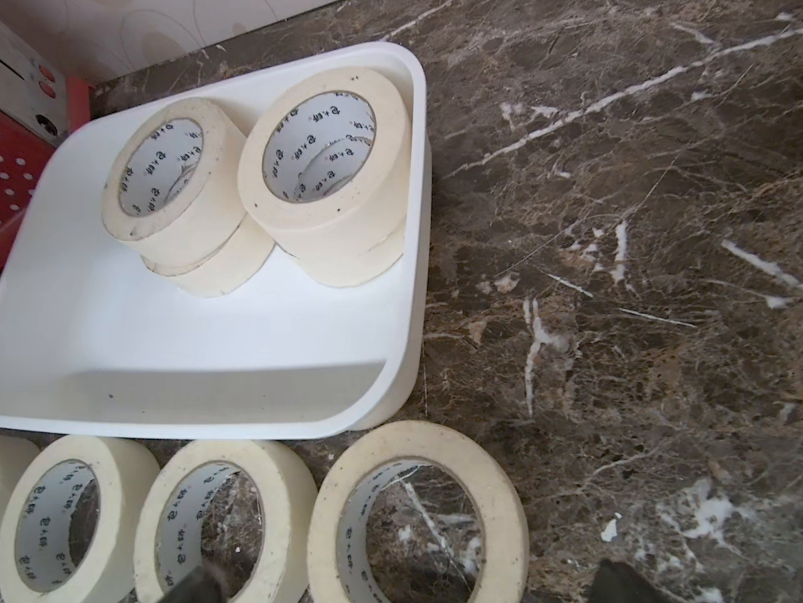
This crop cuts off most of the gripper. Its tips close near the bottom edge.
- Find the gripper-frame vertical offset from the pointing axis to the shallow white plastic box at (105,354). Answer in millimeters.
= 89 down
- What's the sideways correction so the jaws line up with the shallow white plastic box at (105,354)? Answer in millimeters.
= 276 to the left
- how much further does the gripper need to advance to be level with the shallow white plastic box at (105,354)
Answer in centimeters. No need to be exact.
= 27
